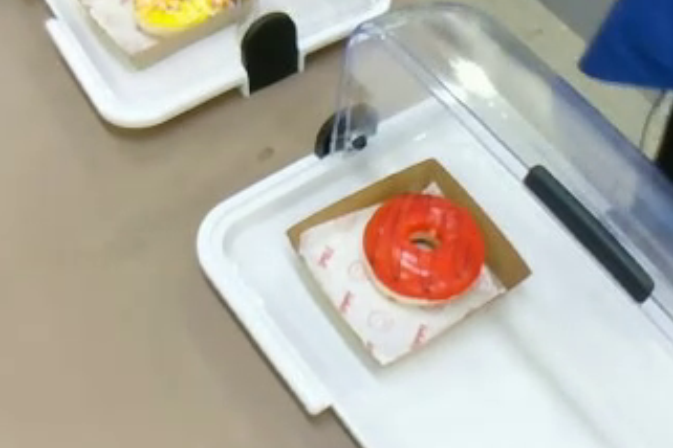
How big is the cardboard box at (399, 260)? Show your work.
Physical size ≈ 14.3 cm
Edges: (326, 305), (482, 211)
Size in pixels = √((482 - 326)² + (305 - 211)²) = 182 px
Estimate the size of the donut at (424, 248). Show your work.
Physical size ≈ 9.1 cm
Edges: (363, 250), (485, 250)
Size in pixels = 485 - 363 = 122 px
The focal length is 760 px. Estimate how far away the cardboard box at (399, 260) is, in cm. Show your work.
Depth = focal length × physical size / size in pixels = 760 × 14.3 / 182 = 59.7 cm
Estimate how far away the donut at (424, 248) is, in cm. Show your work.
Depth = focal length × physical size / size in pixels = 760 × 9.1 / 122 = 56.7 cm
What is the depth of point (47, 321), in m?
0.529
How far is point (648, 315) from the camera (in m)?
0.388
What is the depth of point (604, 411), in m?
0.552
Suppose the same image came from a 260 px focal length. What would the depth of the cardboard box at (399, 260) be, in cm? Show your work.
Depth = focal length × physical size / size in pixels = 260 × 14.3 / 182 = 20.4 cm
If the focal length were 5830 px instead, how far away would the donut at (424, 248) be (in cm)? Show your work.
Depth = focal length × physical size / size in pixels = 5830 × 9.1 / 122 = 434.9 cm
